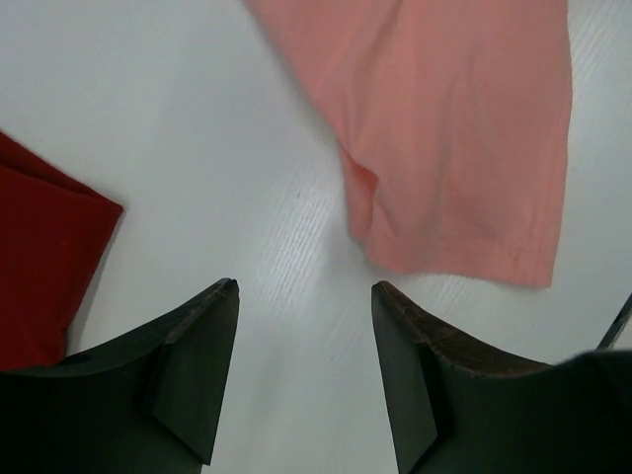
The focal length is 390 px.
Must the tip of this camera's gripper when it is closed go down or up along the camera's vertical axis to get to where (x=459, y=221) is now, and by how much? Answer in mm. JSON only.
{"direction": "up", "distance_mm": 31}

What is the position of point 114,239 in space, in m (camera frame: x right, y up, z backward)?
(-0.164, 0.002, -0.307)

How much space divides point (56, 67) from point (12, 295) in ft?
0.59

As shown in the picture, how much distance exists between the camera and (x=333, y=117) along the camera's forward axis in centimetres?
26.1

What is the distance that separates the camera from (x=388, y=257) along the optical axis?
262mm

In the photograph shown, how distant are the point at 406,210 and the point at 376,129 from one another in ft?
0.20

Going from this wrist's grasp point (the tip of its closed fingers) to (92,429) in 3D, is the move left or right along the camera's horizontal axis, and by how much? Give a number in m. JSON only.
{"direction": "left", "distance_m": 0.028}

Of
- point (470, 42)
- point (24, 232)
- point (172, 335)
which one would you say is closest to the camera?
point (172, 335)

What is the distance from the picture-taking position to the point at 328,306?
291 millimetres

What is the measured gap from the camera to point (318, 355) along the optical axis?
296 millimetres

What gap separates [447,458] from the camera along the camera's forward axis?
69 millimetres

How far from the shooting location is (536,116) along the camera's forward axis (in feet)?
0.84

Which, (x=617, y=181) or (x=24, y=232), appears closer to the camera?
(x=617, y=181)

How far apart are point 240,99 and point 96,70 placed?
4.66 inches

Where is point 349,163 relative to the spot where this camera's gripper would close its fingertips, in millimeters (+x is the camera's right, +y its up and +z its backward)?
(27, 71, -121)

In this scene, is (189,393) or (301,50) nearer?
(189,393)

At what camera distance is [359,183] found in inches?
10.71

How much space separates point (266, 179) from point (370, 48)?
0.379ft

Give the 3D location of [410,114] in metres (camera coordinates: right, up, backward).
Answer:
(0.063, 0.088, -0.264)

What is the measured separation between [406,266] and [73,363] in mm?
222

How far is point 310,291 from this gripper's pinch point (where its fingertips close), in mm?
144

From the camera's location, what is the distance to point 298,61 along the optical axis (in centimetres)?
26.5

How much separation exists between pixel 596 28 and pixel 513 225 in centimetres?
13.8

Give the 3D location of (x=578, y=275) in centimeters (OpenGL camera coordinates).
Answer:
(18.1, -2.3, -26.7)

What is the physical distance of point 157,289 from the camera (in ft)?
1.01

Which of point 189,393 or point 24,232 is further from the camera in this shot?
point 24,232

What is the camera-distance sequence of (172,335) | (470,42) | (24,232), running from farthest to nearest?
(24,232)
(470,42)
(172,335)
